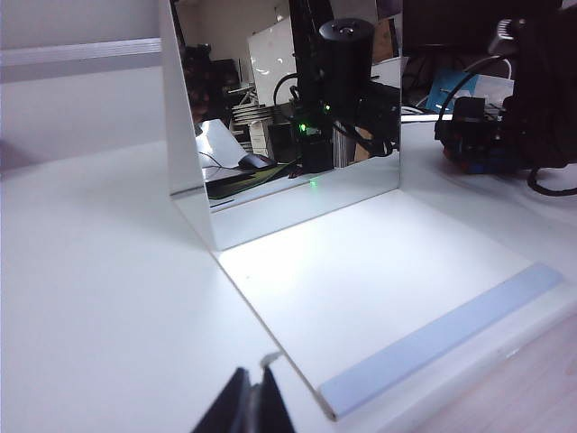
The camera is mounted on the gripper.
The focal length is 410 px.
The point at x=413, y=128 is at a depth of 56.2 cm.
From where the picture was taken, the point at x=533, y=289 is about 27.7 cm away.
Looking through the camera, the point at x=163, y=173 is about 44.4 cm away.
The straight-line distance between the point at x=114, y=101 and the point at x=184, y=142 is 34.1 cm.
